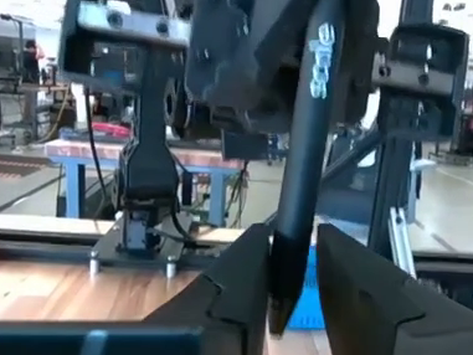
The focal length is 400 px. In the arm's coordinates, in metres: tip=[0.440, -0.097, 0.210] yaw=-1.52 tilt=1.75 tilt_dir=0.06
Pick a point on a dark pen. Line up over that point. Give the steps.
Dark pen: at (301, 183)
Going straight down, the gripper lands at: (299, 244)
Error right in the image: about -0.002 m
Error up in the image: about -0.008 m (measured in the arm's xy plane; from this camera angle, the point appears above the landing spot)
Image right, in the arm's axes = (cos(yaw), sin(yaw)) = (cos(-1.52), sin(-1.52)) = (0.051, -0.999)
Image up, in the arm's axes = (-sin(yaw), cos(yaw)) = (0.999, 0.051)
Move = error right * image right + error up * image up = -0.002 * (0.051, -0.999) + (-0.008) * (0.999, 0.051) = (-0.008, 0.002) m
New position = tip + move = (0.440, -0.097) + (-0.008, 0.002) = (0.432, -0.095) m
Distance to move = sqrt((-0.008)^2 + 0.002^2) = 0.008 m
Lined up before moving (within 0.02 m)? 0.008 < 0.02, so yes
